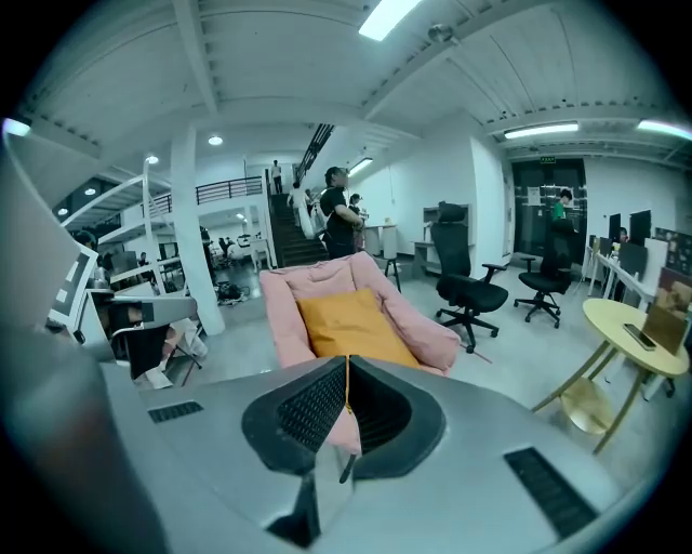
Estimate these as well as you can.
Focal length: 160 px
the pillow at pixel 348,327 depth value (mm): 614
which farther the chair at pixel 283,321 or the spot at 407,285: spot at 407,285
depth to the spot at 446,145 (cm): 196
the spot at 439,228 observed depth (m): 1.29
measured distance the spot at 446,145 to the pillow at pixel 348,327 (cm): 307
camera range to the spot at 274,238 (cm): 351
